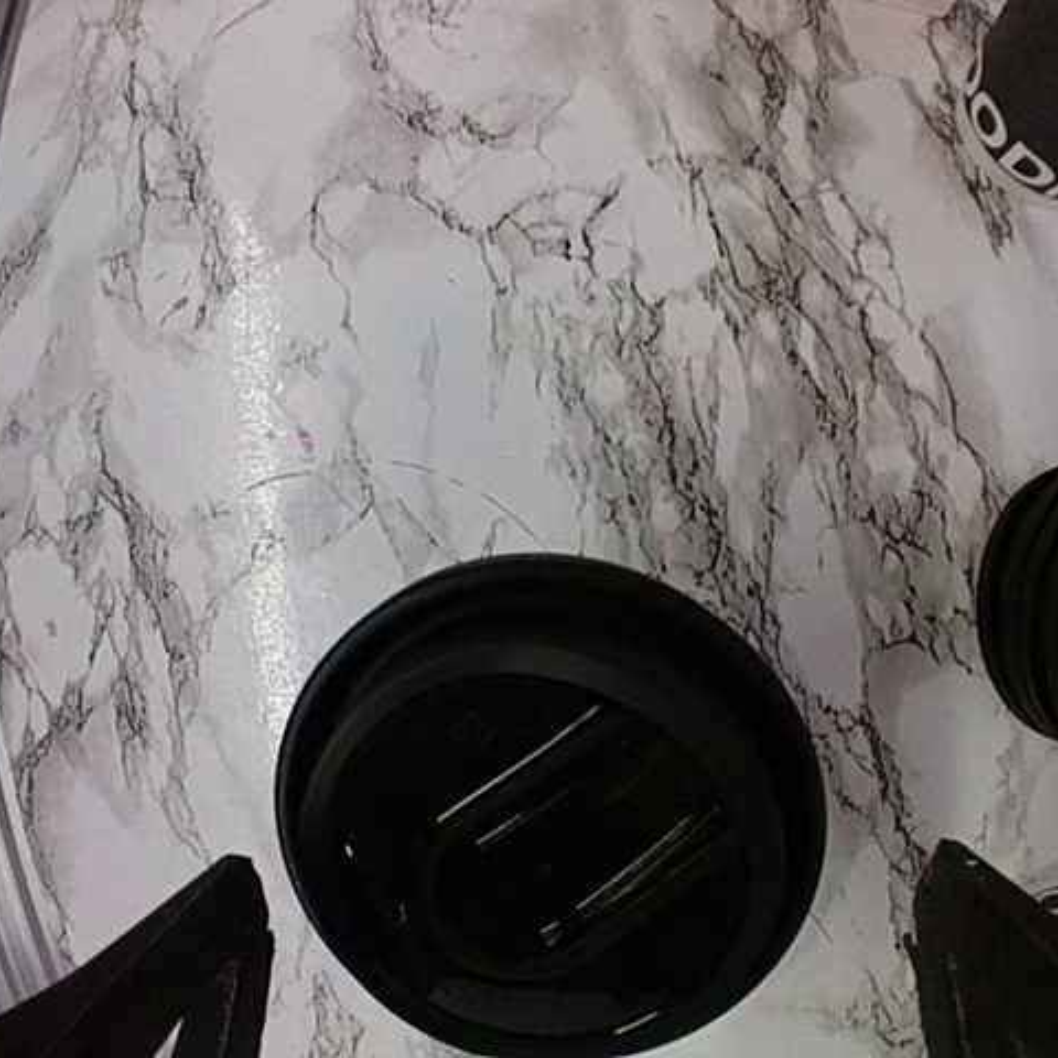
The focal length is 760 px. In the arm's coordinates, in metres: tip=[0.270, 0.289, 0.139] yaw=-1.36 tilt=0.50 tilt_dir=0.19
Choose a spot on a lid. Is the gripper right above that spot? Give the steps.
Lid: at (600, 970)
Where the gripper would land: (592, 890)
Offset right in the image ≈ 0.000 m
Offset up in the image ≈ -0.012 m
Image right, in the arm's axes = (cos(yaw), sin(yaw)) = (cos(-1.36), sin(-1.36)) = (0.209, -0.978)
Image up, in the arm's axes = (-sin(yaw), cos(yaw)) = (0.978, 0.209)
Move = offset right × image right + offset up × image up = 0.000 × (0.209, -0.978) + (-0.012) × (0.978, 0.209) = (-0.012, -0.003) m
New position = tip + move = (0.270, 0.289) + (-0.012, -0.003) = (0.258, 0.286) m
Length of the move = √((-0.012)² + (-0.003)²) = 0.012 m
Lined up (within 0.02 m)? 0.012 < 0.02, so yes
